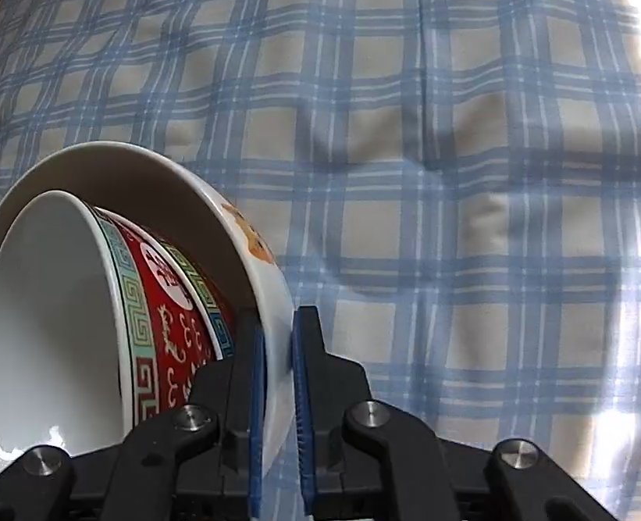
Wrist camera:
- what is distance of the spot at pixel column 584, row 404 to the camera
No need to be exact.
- 19 centimetres.
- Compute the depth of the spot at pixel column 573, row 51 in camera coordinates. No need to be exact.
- 22 centimetres.
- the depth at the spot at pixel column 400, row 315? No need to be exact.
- 22 centimetres.
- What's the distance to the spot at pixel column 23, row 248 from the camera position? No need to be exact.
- 14 centimetres.
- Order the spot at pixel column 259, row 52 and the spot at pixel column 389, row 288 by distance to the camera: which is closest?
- The spot at pixel column 389, row 288.
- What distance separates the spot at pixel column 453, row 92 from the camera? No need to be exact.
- 23 centimetres.
